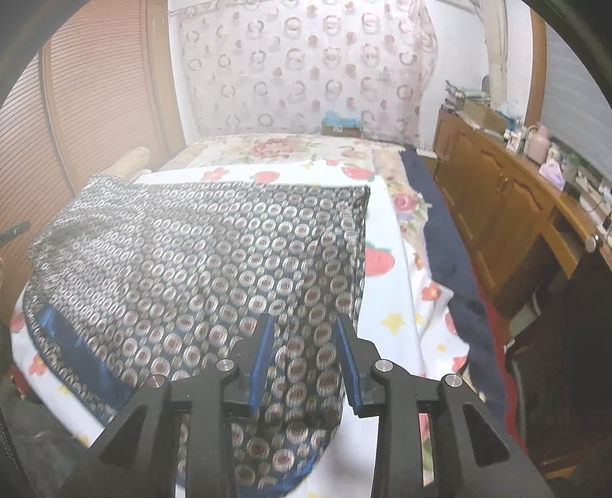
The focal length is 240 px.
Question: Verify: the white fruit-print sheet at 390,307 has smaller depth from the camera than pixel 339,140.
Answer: yes

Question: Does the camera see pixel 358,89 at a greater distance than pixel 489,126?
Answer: yes

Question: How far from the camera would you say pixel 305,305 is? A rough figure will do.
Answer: 17 cm

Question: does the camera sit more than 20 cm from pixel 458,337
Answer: yes

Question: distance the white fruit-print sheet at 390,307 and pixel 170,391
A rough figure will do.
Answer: 16 cm

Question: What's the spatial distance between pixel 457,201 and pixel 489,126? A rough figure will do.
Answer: 60 cm

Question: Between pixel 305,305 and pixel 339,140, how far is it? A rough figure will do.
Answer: 130 cm

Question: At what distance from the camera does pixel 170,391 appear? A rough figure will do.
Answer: 6 cm

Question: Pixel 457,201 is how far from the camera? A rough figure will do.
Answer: 138 cm

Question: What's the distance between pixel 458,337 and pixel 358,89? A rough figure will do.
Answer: 189 cm

